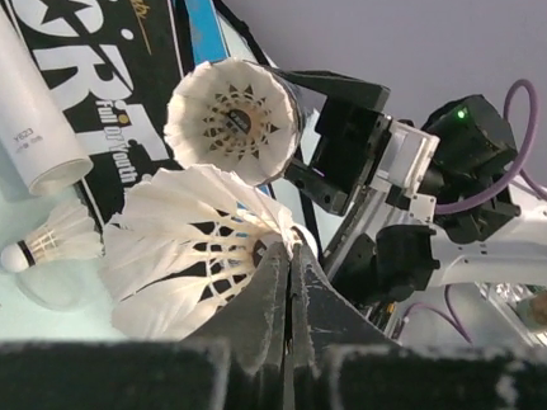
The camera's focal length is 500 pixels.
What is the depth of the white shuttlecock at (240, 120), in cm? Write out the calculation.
Actual size ≈ 6.8 cm
Opposite edges: (170, 101), (300, 137)
Size in the image = √((300 − 170)² + (137 − 101)²) = 135 px
Depth = focal length × actual size / size in the image = 500 × 6.8 / 135 = 25.2 cm
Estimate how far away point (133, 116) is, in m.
0.602
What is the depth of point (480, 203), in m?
0.482
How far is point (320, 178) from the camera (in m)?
0.432
